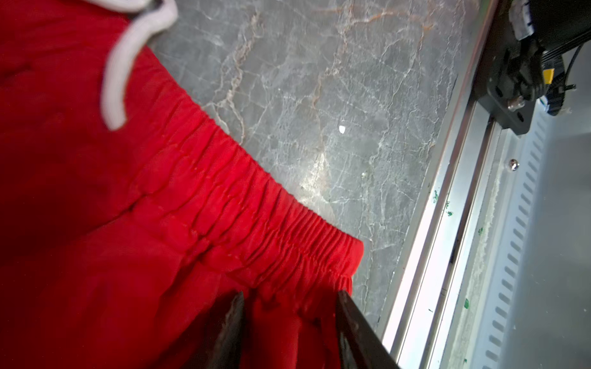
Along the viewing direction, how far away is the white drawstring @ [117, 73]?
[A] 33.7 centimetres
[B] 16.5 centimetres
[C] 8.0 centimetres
[C]
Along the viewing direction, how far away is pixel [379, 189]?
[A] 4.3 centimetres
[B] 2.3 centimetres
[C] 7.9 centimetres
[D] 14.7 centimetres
[D]
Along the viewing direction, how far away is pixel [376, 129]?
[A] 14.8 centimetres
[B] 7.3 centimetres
[A]
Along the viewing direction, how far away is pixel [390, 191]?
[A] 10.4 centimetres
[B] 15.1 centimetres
[B]
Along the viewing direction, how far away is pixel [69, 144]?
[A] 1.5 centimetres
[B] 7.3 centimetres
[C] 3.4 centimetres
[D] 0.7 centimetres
[B]
